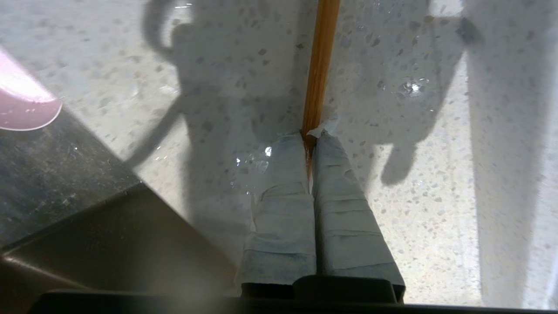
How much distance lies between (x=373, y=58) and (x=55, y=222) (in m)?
0.518

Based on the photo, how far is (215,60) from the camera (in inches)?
4.24

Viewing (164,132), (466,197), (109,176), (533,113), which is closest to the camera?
(533,113)

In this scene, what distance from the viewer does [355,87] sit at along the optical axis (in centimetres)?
11.9

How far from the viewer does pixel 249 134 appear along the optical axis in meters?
0.128

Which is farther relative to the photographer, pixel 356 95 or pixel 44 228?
pixel 44 228

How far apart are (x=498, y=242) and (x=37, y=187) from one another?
528mm

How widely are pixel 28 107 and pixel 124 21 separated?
1.077ft

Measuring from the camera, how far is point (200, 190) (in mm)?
146

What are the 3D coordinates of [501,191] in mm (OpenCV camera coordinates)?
(107, 16, 135)

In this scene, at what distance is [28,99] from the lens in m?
0.319

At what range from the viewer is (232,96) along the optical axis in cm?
11.7

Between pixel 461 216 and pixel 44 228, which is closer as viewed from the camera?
pixel 461 216

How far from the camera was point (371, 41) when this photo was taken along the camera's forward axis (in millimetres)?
108

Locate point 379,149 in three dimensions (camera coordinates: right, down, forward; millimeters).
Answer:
(49, -4, 139)

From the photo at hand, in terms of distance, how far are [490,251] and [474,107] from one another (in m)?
0.112

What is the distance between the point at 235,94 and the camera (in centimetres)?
11.6

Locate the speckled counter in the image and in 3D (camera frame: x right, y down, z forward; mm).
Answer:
[435, 196], at (90, 22, 163)
